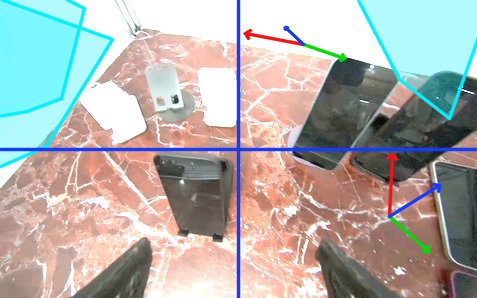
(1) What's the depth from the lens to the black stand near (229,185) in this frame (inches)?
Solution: 11.6 inches.
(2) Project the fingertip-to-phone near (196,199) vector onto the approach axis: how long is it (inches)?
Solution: 3.7 inches.
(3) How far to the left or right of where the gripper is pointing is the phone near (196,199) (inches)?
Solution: 1.6 inches to the left.
